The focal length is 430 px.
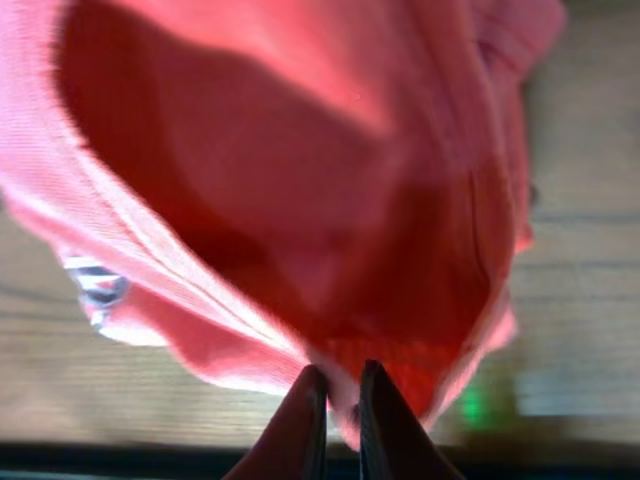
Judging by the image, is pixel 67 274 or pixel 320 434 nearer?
pixel 320 434

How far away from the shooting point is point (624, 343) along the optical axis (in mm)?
178

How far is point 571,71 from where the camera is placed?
0.128 metres

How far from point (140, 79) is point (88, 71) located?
0.044ft

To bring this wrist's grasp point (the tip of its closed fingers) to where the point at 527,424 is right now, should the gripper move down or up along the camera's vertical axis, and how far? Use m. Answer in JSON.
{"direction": "down", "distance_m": 0.061}

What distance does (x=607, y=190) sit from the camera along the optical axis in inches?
5.71

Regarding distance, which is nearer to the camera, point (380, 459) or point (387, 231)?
point (380, 459)

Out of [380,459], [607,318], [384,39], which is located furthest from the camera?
[607,318]

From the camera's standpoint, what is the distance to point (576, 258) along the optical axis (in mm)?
161

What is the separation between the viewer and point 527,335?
0.186 metres

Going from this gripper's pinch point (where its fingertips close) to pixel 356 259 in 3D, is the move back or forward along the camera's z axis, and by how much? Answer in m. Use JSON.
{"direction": "forward", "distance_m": 0.047}

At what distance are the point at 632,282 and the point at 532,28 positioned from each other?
0.351 feet

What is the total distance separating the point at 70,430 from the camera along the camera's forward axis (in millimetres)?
318

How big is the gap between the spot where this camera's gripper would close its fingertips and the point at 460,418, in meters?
0.158

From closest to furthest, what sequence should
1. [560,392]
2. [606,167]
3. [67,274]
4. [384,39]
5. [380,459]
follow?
[380,459] < [384,39] < [606,167] < [560,392] < [67,274]

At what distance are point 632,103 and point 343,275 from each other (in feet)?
0.346

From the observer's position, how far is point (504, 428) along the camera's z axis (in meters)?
0.222

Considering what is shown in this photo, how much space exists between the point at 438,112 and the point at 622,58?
2.24 inches

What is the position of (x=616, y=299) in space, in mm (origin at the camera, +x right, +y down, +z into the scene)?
(119, 24, 167)

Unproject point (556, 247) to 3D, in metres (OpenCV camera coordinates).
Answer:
(0.090, 0.003, 0.160)

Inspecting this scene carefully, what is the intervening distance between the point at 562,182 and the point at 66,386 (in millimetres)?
307

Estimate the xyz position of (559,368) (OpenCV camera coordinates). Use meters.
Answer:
(0.110, 0.059, 0.192)

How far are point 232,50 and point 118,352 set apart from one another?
0.196m

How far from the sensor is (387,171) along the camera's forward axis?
14.1 centimetres

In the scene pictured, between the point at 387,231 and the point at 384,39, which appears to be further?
the point at 387,231

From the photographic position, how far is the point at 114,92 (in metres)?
0.124

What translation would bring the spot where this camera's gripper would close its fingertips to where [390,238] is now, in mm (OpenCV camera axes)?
(19, -35, 48)
